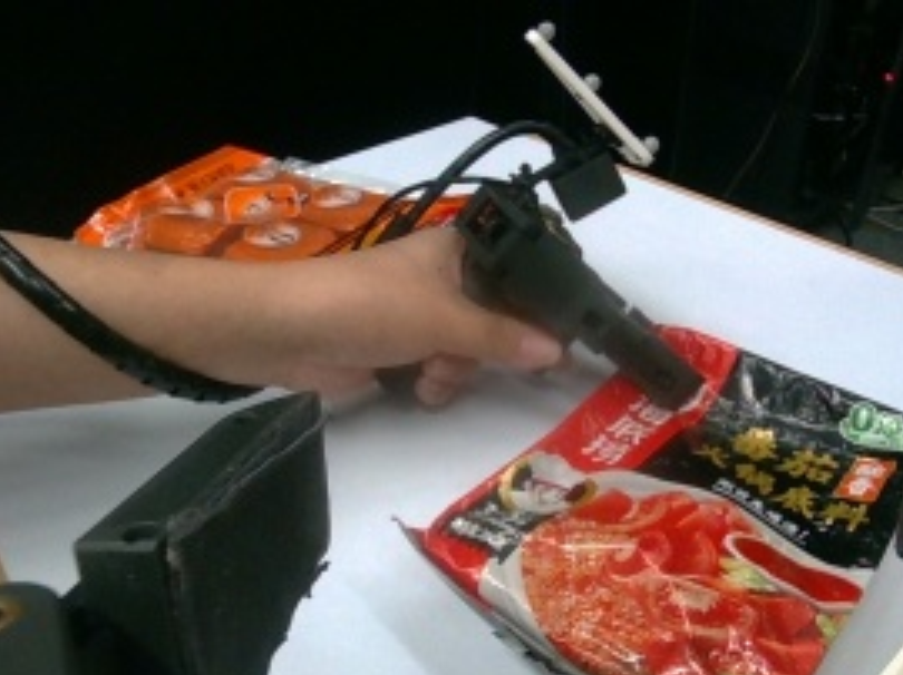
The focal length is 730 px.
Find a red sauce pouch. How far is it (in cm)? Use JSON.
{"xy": [663, 549], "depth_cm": 25.6}
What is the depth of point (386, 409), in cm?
37.7
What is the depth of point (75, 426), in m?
0.367
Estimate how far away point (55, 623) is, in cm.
5.9
